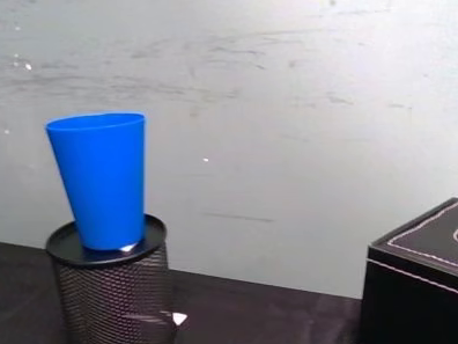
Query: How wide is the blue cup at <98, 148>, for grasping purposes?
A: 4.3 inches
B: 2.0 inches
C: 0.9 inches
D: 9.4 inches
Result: B
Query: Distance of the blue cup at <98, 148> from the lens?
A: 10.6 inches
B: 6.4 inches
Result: A
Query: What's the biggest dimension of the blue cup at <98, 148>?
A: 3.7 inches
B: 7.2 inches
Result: A
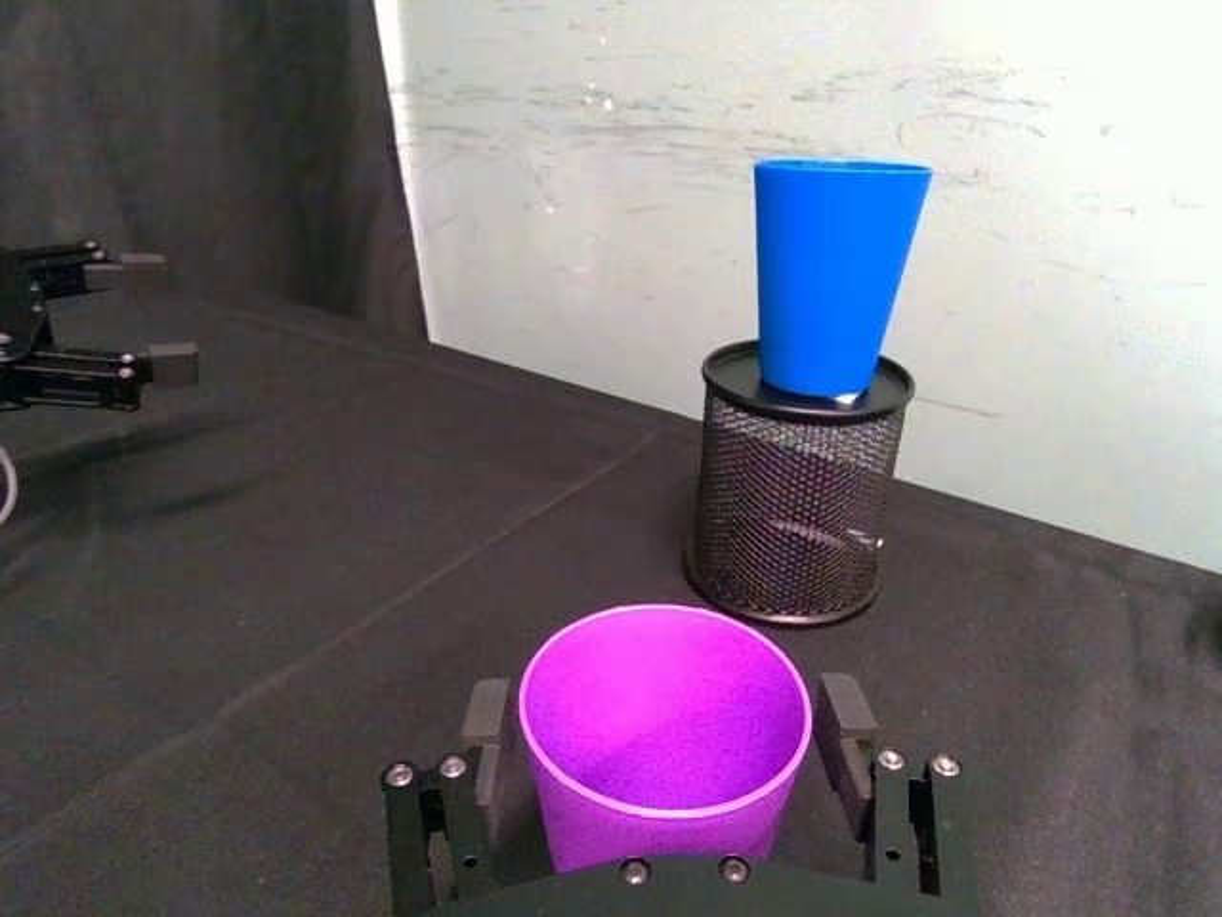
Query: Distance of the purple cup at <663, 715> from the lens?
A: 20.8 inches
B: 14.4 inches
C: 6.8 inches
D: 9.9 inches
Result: C
